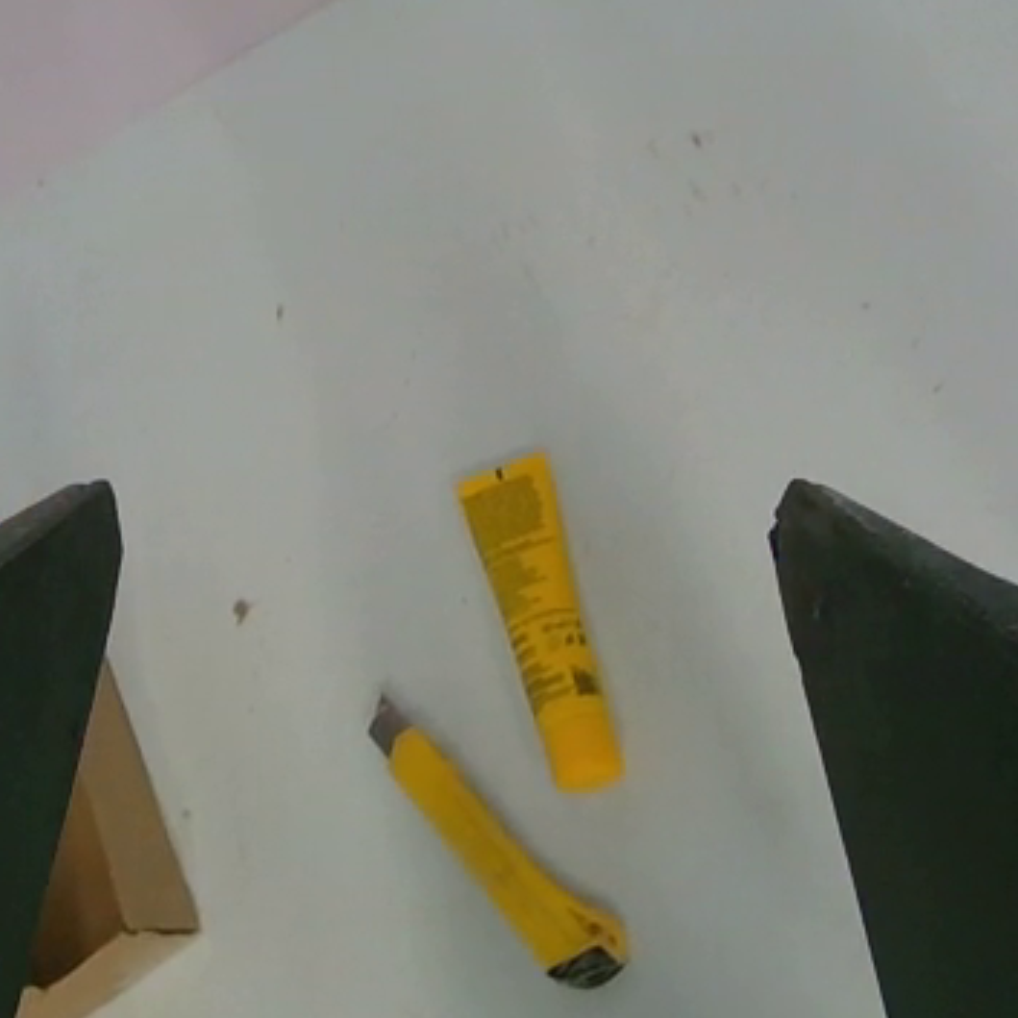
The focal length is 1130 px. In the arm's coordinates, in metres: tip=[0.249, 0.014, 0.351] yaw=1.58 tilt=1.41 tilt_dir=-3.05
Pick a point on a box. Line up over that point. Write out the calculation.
Box: at (116, 912)
Going straight down, the gripper lands at: (828, 811)
Gap right in the picture: about -0.298 m
Gap up in the picture: about -0.029 m
Picture right, in the arm's axes = (cos(yaw), sin(yaw)) = (cos(1.58), sin(1.58)) = (-0.009, 1.000)
Picture up, in the arm's axes = (-sin(yaw), cos(yaw)) = (-1.000, -0.009)
Move = gap right * picture right + gap up * picture up = -0.298 * (-0.009, 1.000) + (-0.029) * (-1.000, -0.009) = (0.032, -0.298) m
Target = tip + move = (0.249, 0.014) + (0.032, -0.298) = (0.281, -0.284) m
Length of the move = sqrt(0.032^2 + (-0.298)^2) = 0.300 m
Already lined up (within 0.02 m)? 0.300 >= 0.02, so no
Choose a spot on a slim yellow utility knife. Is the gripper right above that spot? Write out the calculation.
Slim yellow utility knife: at (578, 941)
Going straight down, the gripper lands at: (828, 811)
Gap right in the picture: about -0.097 m
Gap up in the picture: about -0.042 m
Picture right, in the arm's axes = (cos(yaw), sin(yaw)) = (cos(1.58), sin(1.58)) = (-0.009, 1.000)
Picture up, in the arm's axes = (-sin(yaw), cos(yaw)) = (-1.000, -0.009)
Move = gap right * picture right + gap up * picture up = -0.097 * (-0.009, 1.000) + (-0.042) * (-1.000, -0.009) = (0.043, -0.097) m
Target = tip + move = (0.249, 0.014) + (0.043, -0.097) = (0.292, -0.083) m
Length of the move = sqrt(0.043^2 + (-0.097)^2) = 0.106 m
Lined up (within 0.02 m)? 0.106 >= 0.02, so no
